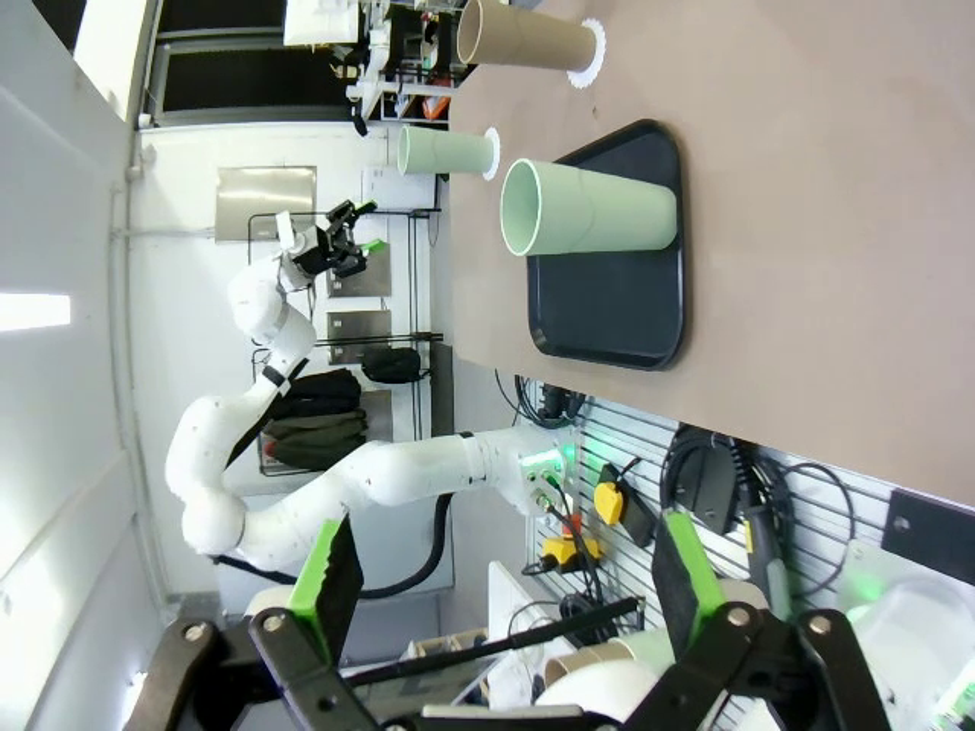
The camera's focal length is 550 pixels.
Say which is nearer to the lens: the cup seen at [559, 209] or the black tray.

the cup

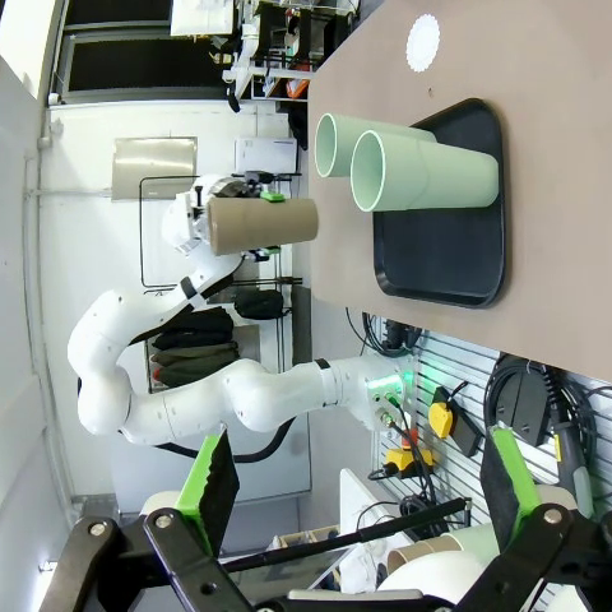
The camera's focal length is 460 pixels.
Say which is nearer to the lens: the black tray or the pale green cup seen at [400, 172].

the pale green cup

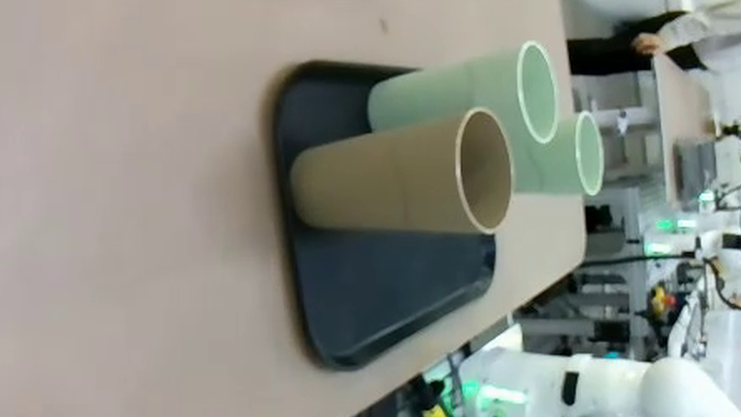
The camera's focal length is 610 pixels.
Say which is nearer to the lens: the close brown cup seen at [436, 174] or the tray.

the close brown cup

